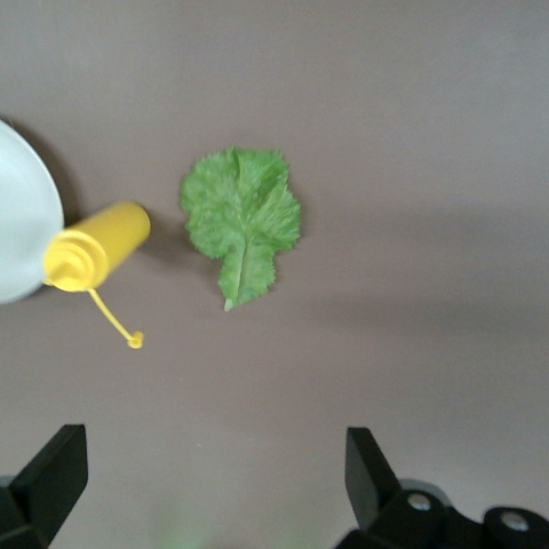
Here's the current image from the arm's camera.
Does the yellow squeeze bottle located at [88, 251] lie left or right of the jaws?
For the yellow squeeze bottle located at [88, 251], it's left.

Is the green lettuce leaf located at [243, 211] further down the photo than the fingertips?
No.

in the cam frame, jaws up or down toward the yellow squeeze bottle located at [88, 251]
That's a move up.

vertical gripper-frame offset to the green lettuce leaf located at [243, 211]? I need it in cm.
Should be 9.2 centimetres up.

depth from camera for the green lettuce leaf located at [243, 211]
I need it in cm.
Depth: 43.2 centimetres.

